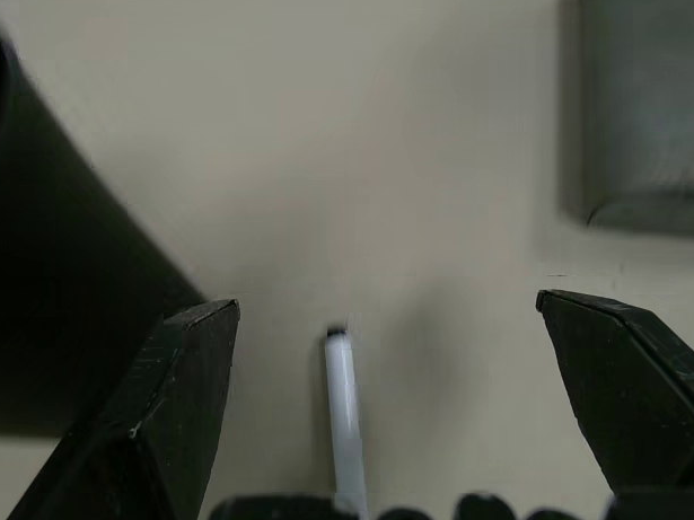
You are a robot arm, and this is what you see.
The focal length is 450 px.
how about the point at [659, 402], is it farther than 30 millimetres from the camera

Yes

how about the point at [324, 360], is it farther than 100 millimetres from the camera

Yes

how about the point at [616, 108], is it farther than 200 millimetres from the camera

No

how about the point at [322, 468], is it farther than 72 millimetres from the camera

Yes

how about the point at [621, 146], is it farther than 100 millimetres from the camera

Yes

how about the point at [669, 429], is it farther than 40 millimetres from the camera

Yes

